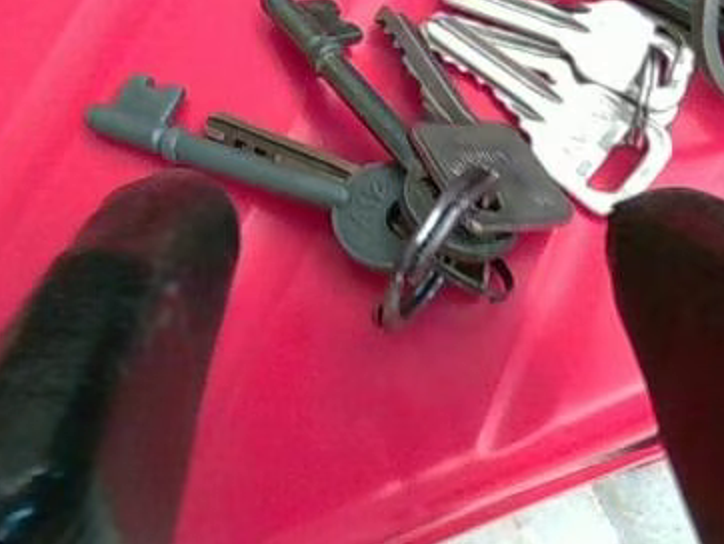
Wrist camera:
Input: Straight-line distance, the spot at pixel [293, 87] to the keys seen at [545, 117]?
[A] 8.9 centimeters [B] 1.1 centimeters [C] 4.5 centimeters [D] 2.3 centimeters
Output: C
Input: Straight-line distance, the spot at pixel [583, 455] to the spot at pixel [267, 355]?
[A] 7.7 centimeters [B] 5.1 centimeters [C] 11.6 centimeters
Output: B
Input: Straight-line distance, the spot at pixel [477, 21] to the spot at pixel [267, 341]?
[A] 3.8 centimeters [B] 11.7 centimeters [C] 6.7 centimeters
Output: C
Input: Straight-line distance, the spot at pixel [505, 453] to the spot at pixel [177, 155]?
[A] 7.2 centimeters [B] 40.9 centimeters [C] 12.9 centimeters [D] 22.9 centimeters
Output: A
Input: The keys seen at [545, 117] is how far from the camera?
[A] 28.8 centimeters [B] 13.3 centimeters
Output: B
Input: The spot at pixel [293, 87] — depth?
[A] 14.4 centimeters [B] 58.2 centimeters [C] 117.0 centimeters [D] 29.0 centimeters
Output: A
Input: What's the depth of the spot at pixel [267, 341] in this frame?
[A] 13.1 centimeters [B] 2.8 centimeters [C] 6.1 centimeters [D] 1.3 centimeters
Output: A
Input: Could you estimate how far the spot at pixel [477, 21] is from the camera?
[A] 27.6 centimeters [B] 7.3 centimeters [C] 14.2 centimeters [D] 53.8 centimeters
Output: C
